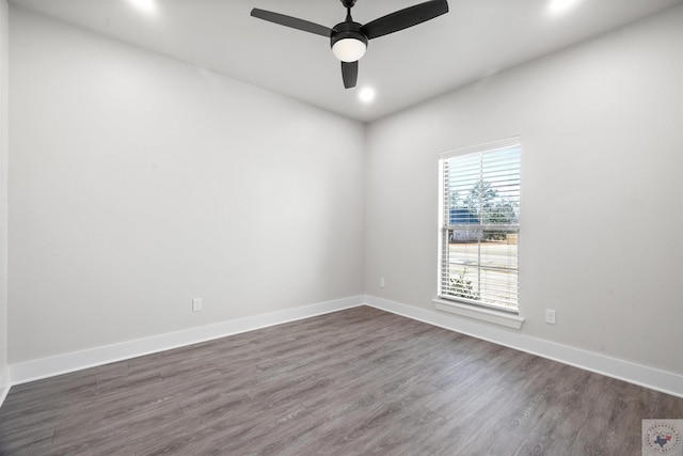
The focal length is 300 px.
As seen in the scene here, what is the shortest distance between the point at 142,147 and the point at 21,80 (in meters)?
0.86

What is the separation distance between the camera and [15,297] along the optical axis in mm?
2305

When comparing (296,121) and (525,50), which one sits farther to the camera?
(296,121)

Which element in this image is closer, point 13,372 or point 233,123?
point 13,372

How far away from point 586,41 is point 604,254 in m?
1.85

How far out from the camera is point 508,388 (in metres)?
2.29

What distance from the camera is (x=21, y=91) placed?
2.32 m

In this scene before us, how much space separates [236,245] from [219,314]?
0.77 m

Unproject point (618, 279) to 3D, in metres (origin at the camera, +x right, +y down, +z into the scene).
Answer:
(2.27, 0.42, 2.49)

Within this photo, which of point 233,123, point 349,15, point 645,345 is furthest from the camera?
point 233,123

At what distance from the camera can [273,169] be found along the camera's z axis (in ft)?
12.2

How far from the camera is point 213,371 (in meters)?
2.54

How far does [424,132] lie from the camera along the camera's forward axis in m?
3.95

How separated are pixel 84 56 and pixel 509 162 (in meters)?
4.04

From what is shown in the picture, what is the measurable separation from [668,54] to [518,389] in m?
2.75

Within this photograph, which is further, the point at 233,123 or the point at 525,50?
the point at 233,123

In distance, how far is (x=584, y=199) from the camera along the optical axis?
267 centimetres

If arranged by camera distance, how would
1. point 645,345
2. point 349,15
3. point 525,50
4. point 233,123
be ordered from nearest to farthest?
point 349,15 → point 645,345 → point 525,50 → point 233,123

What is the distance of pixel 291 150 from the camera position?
153 inches

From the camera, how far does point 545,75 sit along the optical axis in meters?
2.88

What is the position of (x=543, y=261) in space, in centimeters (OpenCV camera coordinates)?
(193, 32, 291)

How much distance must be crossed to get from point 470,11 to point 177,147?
283 centimetres

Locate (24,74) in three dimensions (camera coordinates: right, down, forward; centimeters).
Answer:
(-243, -118, 233)
